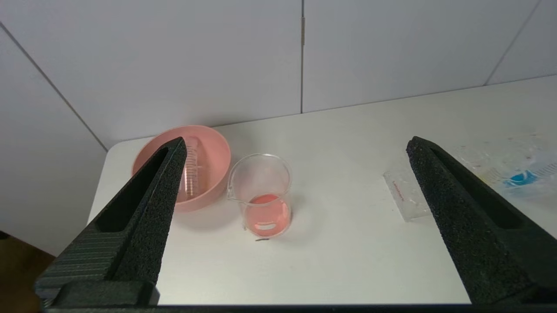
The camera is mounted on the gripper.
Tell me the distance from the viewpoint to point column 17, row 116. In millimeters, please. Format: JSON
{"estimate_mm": 471}

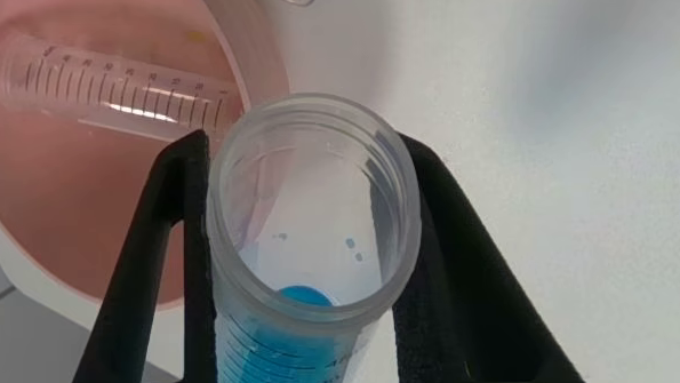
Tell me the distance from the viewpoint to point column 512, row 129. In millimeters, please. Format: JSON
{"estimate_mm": 276}

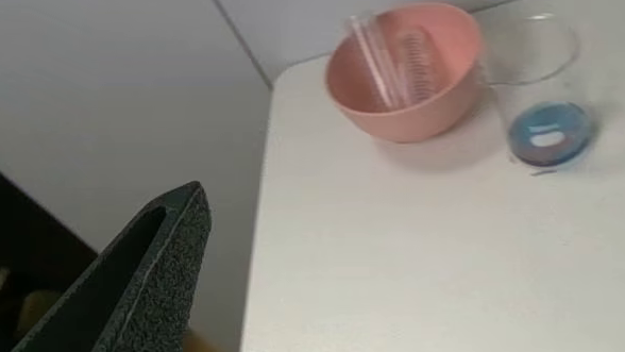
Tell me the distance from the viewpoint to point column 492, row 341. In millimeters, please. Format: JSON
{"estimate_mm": 490}

